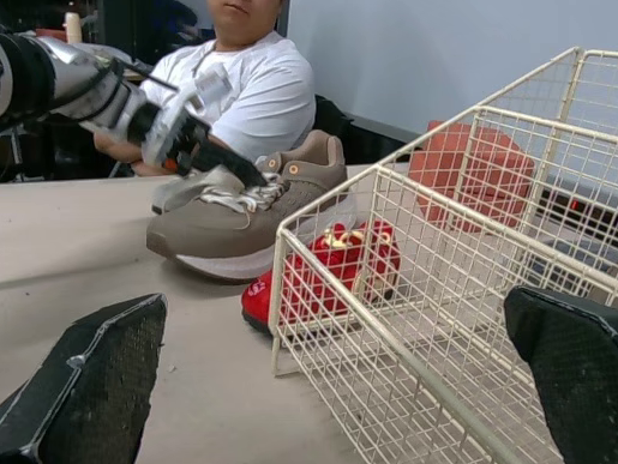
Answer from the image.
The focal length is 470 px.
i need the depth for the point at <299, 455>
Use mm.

254 millimetres.

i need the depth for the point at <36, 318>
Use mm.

341 millimetres.

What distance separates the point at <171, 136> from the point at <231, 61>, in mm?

603 millimetres.

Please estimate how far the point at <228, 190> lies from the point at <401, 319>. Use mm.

196 millimetres.

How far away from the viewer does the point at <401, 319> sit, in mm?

351 millimetres.

